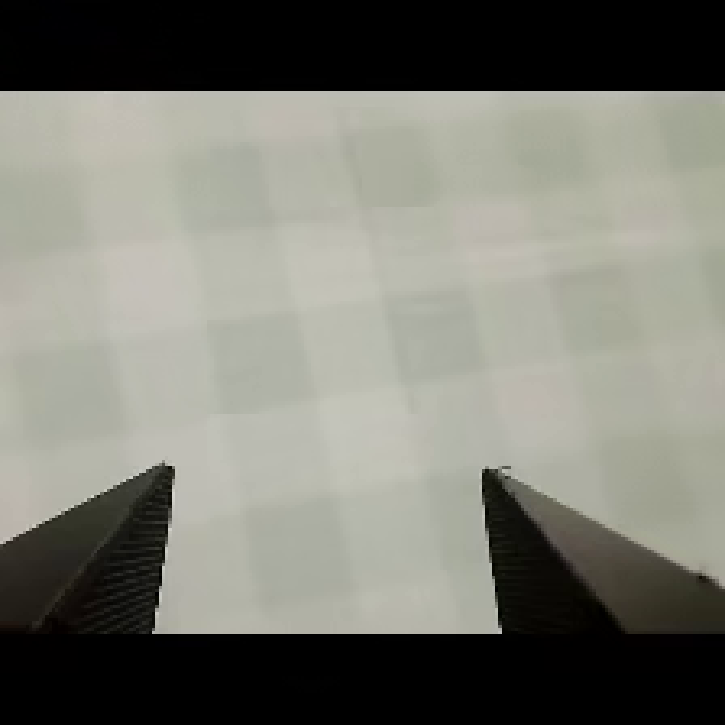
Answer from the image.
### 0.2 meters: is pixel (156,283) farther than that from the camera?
yes

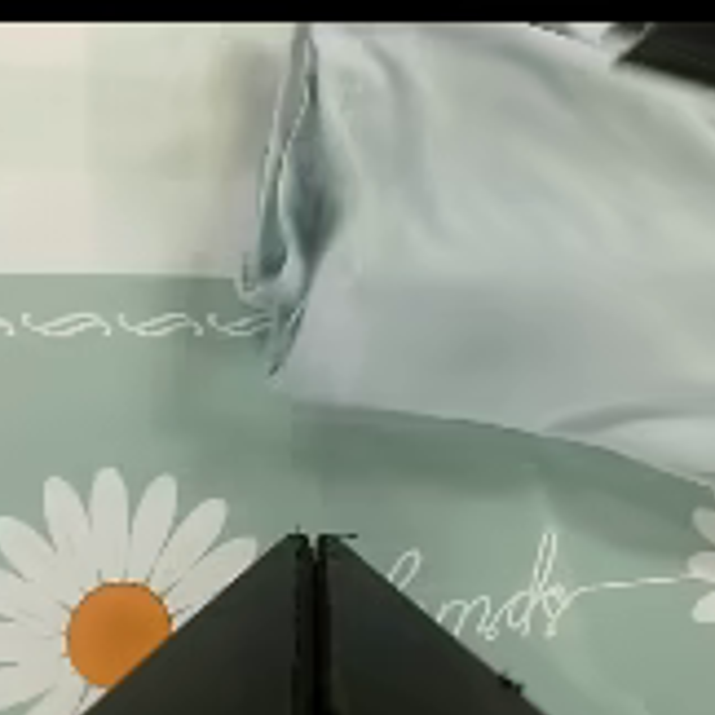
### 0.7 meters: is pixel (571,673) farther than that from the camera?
no

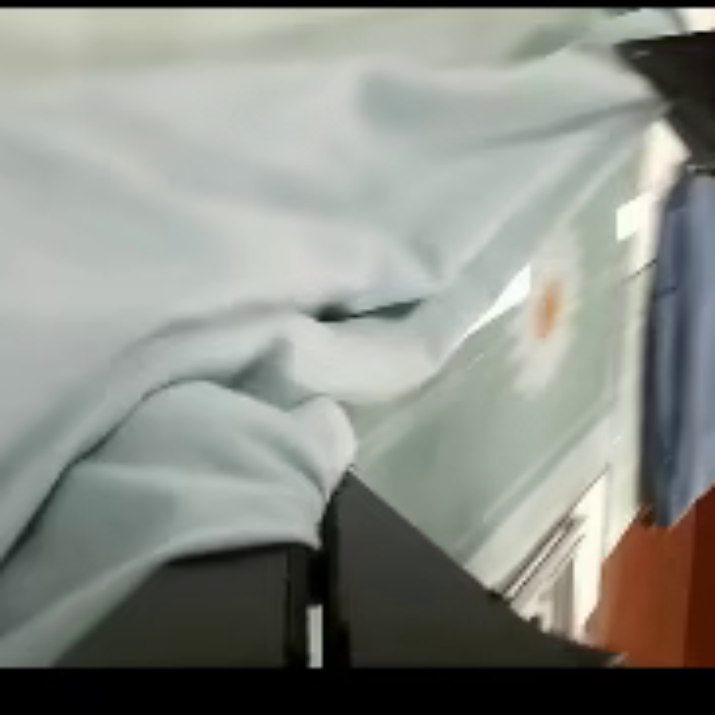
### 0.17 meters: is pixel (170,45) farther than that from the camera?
yes

